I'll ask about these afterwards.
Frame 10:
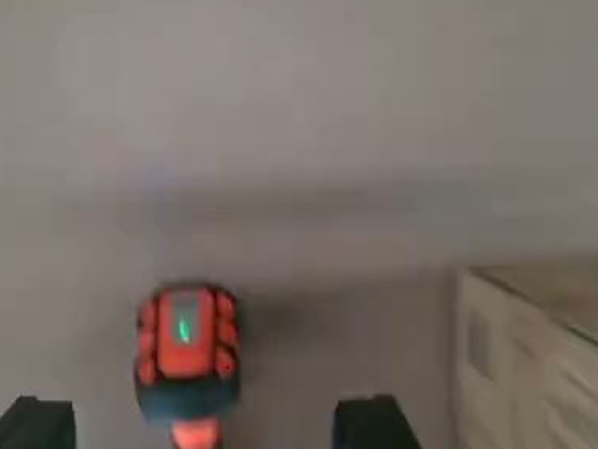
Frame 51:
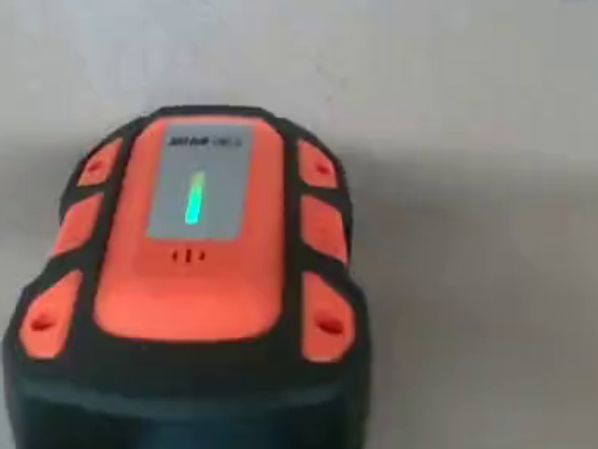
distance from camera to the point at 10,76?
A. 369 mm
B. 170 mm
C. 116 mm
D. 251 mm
B. 170 mm
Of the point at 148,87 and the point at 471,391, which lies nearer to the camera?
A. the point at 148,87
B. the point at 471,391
A. the point at 148,87
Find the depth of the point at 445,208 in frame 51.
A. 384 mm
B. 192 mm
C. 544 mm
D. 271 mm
B. 192 mm
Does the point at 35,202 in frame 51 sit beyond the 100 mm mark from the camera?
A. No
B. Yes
B. Yes
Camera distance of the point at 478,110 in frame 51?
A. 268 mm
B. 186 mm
B. 186 mm
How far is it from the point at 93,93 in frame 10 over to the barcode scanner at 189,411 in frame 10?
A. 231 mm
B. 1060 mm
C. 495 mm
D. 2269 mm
A. 231 mm
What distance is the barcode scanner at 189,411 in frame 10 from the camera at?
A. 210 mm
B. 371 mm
B. 371 mm
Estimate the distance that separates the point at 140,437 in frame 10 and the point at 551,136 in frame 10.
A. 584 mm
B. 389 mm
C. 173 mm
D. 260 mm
B. 389 mm
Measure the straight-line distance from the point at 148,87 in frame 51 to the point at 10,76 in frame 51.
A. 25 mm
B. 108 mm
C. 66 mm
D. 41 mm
D. 41 mm
